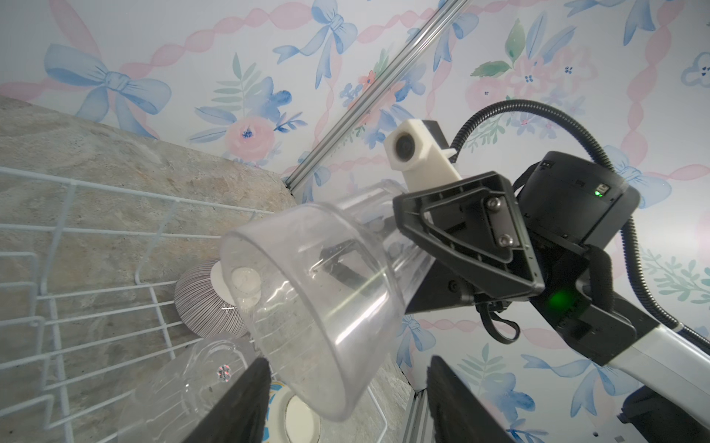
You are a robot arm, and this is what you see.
[request] Not the pixel distance, the real one: how far is the purple-striped bowl near (200,306) from the surface at (189,390)?
a: 125 mm b: 210 mm c: 74 mm
[reply] a: 125 mm
[request] Does the surface at (107,254) lie beyond 530 mm of the camera?
a: No b: Yes
[reply] a: No
[request] Depth to the surface at (465,51), please.
a: 263 mm b: 417 mm c: 662 mm
[reply] c: 662 mm
[request] Verify: the surface at (486,96) has smaller depth from the camera than the purple-striped bowl near (200,306).
a: Yes b: No
[reply] b: No
[request] Which is the closer of the two, the surface at (107,306) or the surface at (636,392)?
a: the surface at (636,392) b: the surface at (107,306)
[reply] b: the surface at (107,306)
[request] Which is closer to the camera if you compare the surface at (83,37) and the surface at (189,390)?
a: the surface at (83,37) b: the surface at (189,390)
[reply] b: the surface at (189,390)
